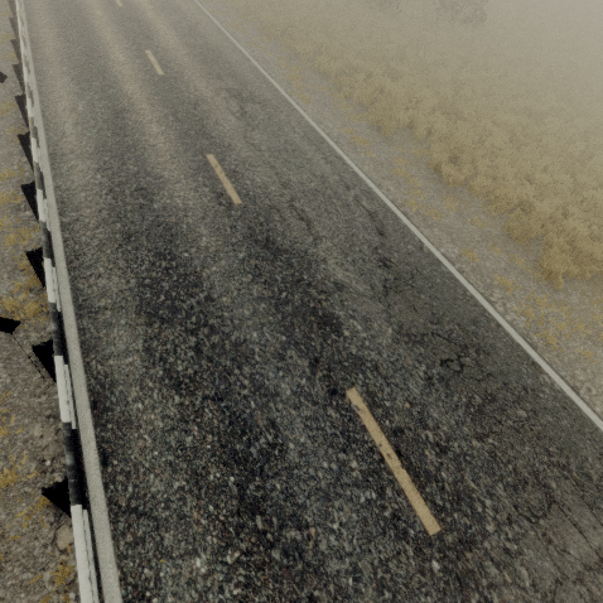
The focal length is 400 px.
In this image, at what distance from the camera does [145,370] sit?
6.33m

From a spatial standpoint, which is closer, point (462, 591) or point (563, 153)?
point (462, 591)

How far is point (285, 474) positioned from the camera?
5360 mm

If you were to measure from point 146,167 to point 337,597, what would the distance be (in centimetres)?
945

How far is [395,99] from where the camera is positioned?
49.1ft

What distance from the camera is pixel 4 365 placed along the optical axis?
646 cm

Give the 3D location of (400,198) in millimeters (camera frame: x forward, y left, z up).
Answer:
(10568, -2648, 2715)

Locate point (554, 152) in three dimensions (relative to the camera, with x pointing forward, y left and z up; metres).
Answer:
(13.16, -8.57, 5.04)

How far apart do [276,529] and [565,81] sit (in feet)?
74.6

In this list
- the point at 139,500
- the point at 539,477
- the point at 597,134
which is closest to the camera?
the point at 139,500

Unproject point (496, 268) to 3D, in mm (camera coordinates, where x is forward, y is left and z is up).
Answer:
(9038, -4515, 768)

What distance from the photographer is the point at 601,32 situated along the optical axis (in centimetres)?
2586

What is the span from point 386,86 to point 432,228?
824 centimetres

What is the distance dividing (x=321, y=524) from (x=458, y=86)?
59.3 ft

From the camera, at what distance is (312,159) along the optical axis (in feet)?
36.3

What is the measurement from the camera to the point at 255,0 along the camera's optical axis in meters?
22.1

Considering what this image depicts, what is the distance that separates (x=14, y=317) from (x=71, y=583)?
4237mm

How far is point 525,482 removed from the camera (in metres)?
5.51

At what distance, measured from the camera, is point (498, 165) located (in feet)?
39.9

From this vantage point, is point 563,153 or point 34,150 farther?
point 563,153

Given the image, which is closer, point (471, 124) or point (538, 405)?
point (538, 405)

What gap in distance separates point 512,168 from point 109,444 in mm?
12631

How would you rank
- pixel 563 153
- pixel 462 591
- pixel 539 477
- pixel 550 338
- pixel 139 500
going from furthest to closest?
1. pixel 563 153
2. pixel 550 338
3. pixel 539 477
4. pixel 139 500
5. pixel 462 591
